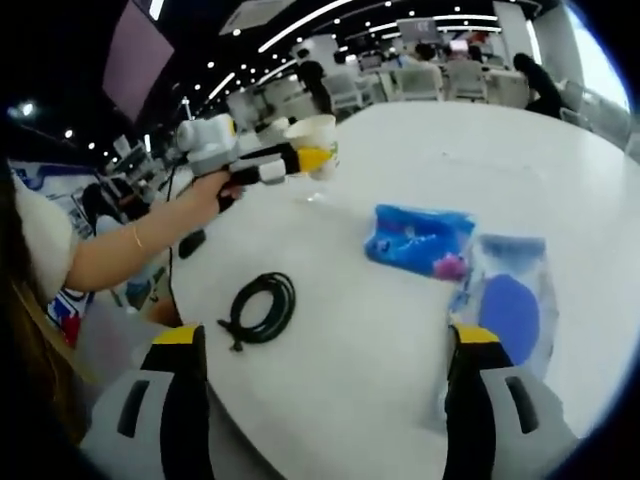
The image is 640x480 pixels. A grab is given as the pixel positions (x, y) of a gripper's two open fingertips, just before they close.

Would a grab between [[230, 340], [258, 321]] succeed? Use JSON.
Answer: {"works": true}

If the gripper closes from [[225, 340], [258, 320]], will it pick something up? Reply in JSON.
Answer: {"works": true}

